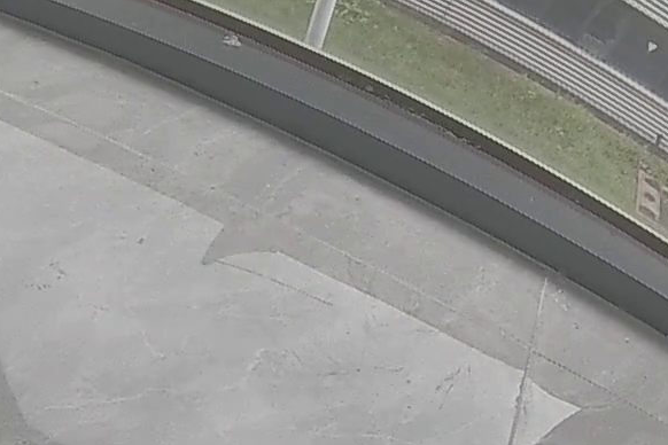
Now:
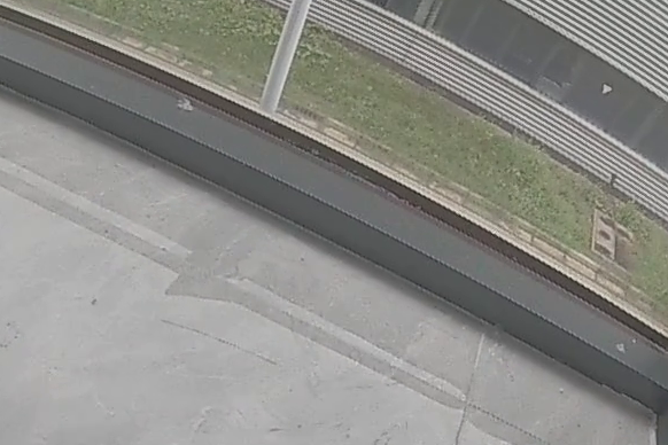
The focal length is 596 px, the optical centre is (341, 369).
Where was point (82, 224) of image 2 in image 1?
[127, 162]
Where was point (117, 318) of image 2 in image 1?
[165, 257]
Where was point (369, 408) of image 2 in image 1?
[429, 353]
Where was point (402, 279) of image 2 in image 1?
[461, 221]
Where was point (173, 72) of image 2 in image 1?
[219, 9]
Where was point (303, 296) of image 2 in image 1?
[359, 236]
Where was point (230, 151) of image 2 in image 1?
[280, 88]
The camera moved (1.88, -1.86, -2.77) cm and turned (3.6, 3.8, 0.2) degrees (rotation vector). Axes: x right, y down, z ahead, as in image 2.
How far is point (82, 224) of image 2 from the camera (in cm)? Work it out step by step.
In image 1: (127, 162)
Lens distortion: too large to triangulate
Depth by eye ≈ 57.2 cm
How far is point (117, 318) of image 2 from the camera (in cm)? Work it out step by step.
In image 1: (165, 257)
Lens distortion: too large to triangulate
Depth by eye ≈ 53.2 cm
